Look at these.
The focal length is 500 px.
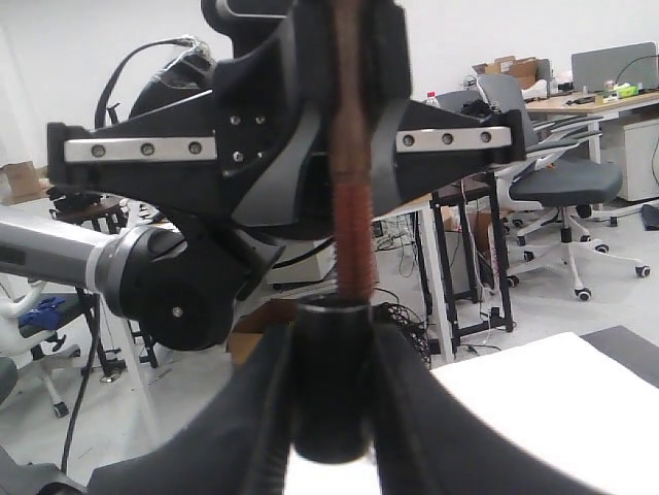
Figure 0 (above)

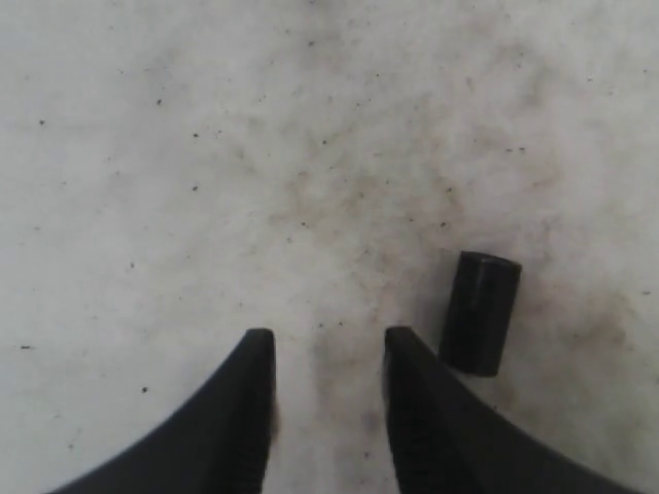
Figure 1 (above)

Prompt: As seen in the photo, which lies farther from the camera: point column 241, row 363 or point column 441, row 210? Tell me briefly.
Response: Looks like point column 441, row 210.

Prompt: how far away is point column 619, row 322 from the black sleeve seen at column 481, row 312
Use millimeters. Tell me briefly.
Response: roughly 45 mm

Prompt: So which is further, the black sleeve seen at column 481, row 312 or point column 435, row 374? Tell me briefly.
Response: That would be the black sleeve seen at column 481, row 312.

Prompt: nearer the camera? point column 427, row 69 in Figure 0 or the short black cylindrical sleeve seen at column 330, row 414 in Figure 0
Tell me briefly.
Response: Pretty sure it's the short black cylindrical sleeve seen at column 330, row 414 in Figure 0.

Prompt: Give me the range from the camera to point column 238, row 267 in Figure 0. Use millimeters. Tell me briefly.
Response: 273 mm or so.

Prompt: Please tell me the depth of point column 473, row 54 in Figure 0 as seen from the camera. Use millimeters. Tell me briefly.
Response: It's about 4236 mm away.

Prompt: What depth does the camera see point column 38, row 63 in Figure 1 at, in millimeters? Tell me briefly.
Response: 175 mm, roughly.

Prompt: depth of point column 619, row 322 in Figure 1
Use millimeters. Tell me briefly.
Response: I'd say 154 mm.

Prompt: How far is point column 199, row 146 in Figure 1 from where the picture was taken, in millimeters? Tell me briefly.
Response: It's about 169 mm away.

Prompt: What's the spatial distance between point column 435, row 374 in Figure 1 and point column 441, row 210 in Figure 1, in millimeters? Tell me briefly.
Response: 75 mm

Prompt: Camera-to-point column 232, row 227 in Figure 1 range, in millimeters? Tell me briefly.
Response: I'd estimate 168 mm.

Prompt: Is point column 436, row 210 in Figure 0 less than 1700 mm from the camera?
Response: no

